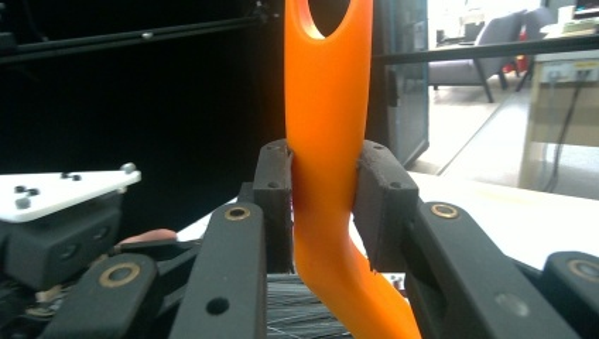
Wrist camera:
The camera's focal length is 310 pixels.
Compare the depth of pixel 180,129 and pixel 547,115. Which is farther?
pixel 547,115
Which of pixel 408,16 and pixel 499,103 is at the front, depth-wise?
pixel 408,16
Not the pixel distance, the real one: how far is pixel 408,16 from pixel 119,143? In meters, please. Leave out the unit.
1.5
